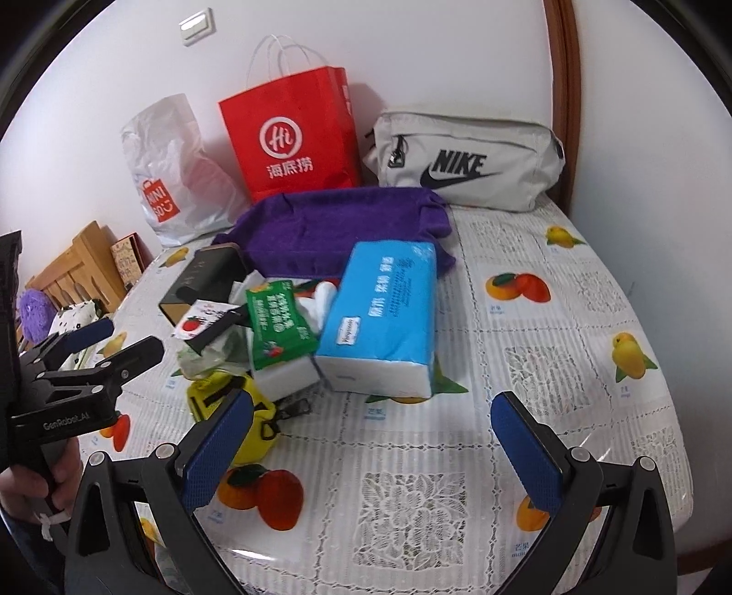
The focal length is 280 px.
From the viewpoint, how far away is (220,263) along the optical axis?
1.059ft

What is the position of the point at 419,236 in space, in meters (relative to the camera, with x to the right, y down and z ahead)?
(0.057, -0.090, 0.328)

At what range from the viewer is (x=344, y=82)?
15.98 inches

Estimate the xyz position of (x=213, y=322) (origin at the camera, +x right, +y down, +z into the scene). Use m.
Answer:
(-0.156, 0.011, 0.247)

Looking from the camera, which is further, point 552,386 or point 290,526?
point 552,386

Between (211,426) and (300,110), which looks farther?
(300,110)

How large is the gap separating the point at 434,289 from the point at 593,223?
522mm

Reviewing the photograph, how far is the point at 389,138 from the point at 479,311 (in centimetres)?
36.4

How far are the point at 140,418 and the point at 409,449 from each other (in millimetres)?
311

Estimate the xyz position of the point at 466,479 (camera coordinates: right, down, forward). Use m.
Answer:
(0.070, 0.125, 0.173)

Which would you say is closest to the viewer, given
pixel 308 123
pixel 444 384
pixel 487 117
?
pixel 444 384

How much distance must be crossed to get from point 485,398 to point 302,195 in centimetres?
47.3

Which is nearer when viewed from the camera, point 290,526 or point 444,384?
point 290,526

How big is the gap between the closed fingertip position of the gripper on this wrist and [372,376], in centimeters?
8.8

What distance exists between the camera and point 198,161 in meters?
0.426

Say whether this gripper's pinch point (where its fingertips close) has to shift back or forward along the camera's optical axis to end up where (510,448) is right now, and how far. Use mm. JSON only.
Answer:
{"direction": "back", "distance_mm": 44}

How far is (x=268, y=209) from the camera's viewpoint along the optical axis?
50.7cm

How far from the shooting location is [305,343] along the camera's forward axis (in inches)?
8.63

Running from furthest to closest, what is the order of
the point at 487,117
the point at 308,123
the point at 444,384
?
the point at 308,123
the point at 487,117
the point at 444,384

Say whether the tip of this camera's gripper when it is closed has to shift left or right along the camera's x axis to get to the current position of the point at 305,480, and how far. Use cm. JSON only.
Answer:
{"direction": "left", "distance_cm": 5.3}

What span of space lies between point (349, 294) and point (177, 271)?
0.418 metres

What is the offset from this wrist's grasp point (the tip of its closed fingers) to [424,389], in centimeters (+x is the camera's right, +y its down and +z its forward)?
(4.1, 2.6, 8.8)

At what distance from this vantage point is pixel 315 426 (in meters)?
0.222

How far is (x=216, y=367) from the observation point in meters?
0.239

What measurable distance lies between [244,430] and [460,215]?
1.456ft

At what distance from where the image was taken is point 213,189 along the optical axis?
0.470 metres

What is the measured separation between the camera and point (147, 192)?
408mm
